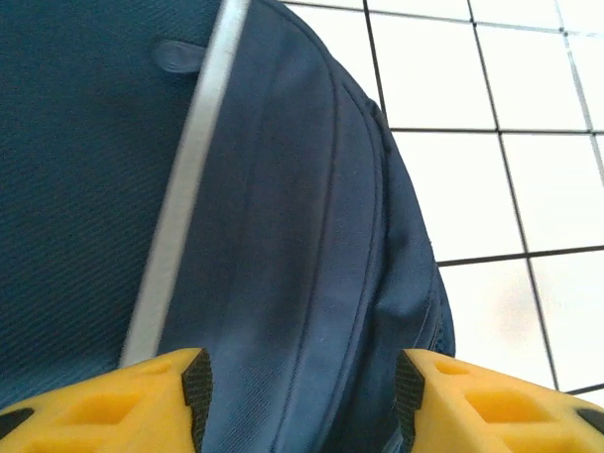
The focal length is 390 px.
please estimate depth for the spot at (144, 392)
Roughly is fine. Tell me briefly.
7 cm, roughly.
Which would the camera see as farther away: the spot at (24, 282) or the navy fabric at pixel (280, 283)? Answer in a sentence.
That would be the navy fabric at pixel (280, 283).
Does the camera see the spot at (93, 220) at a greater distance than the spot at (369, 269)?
no
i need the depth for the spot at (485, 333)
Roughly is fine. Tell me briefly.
27 cm or so.
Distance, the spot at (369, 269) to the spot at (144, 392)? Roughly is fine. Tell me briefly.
~12 cm
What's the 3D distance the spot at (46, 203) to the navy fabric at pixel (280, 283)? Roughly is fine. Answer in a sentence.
It comes to 9 cm.
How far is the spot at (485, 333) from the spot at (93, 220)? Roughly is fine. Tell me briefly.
Somewhere around 25 cm.
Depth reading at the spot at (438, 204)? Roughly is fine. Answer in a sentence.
The spot at (438, 204) sits about 28 cm away.
